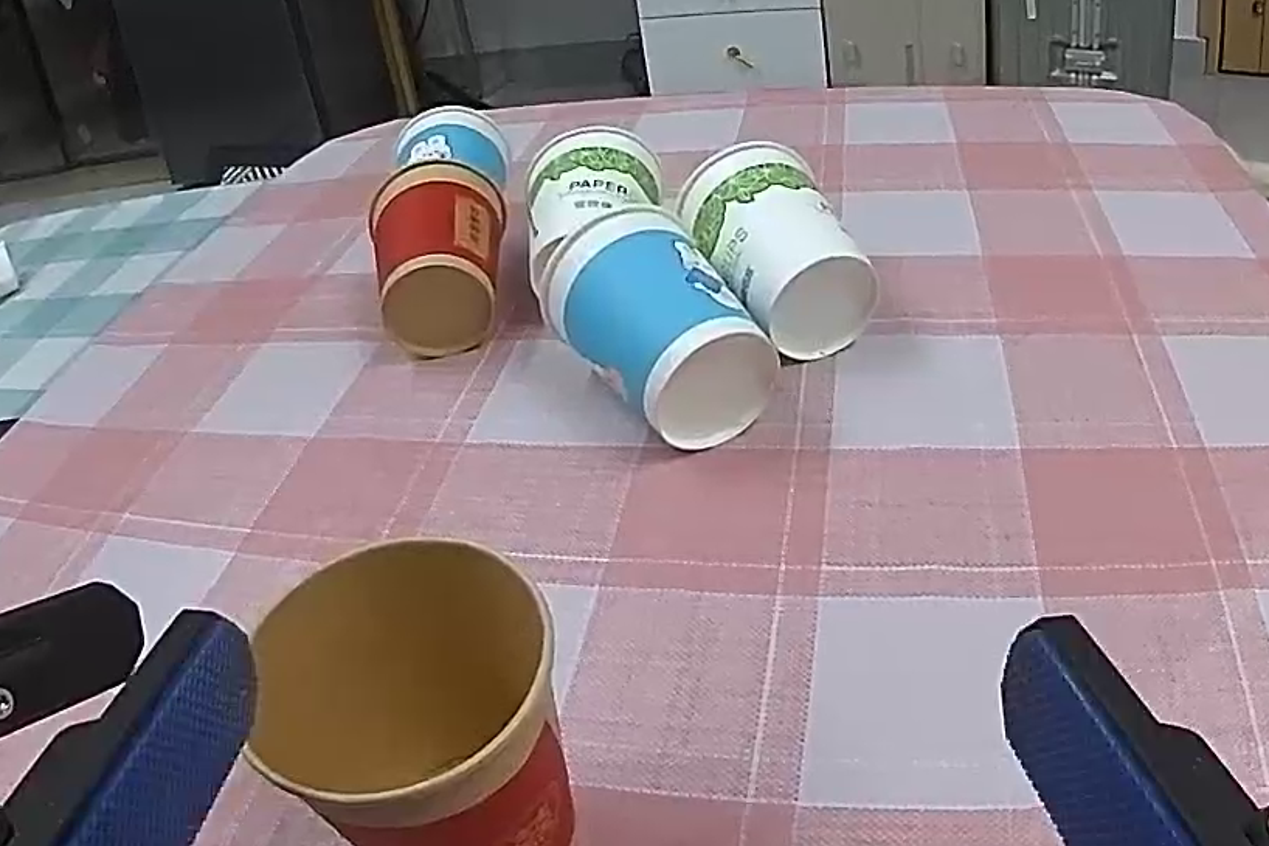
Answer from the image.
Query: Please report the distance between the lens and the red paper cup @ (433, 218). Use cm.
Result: It's about 44.8 cm away.
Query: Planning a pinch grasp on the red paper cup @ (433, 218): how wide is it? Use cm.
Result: Around 5.8 cm, I'd say.
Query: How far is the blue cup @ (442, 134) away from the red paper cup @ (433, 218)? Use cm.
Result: Straight line: 10.3 cm.
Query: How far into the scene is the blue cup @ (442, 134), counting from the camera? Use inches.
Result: It's roughly 20.8 in from the lens.
